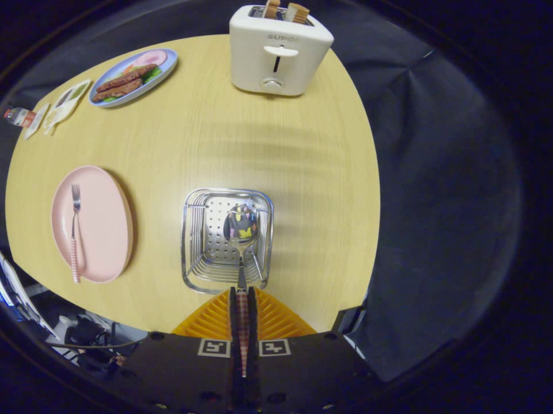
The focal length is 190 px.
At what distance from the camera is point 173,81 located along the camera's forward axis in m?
0.227

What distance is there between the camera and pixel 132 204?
0.705ft

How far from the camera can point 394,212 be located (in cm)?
79.4

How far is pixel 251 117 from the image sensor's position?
0.843ft

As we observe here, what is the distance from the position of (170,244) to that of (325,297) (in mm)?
270

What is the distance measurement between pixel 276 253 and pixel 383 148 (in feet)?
2.687

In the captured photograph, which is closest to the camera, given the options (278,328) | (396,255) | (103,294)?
(278,328)

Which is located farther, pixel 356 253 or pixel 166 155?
pixel 356 253

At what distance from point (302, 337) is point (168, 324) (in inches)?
11.70

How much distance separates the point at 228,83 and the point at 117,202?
0.295 m

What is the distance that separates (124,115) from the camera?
20.8 centimetres

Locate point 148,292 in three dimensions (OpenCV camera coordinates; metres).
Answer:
(-0.199, 0.159, 0.213)

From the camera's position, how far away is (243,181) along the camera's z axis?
0.832 feet

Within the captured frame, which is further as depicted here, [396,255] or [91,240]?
[396,255]

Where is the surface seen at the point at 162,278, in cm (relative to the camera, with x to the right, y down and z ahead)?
(-16.8, 12.6, 22.2)

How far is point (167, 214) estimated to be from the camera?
23.0 centimetres

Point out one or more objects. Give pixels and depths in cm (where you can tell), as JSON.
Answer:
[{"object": "fork", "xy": [73, 253]}, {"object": "spoon", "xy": [241, 230]}, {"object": "pink plate", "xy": [105, 230], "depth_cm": 19.6}, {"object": "wire cutlery holder", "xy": [190, 230]}, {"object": "small bottle", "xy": [19, 117]}, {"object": "white toaster", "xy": [278, 54]}]

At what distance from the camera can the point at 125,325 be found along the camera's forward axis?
189 mm
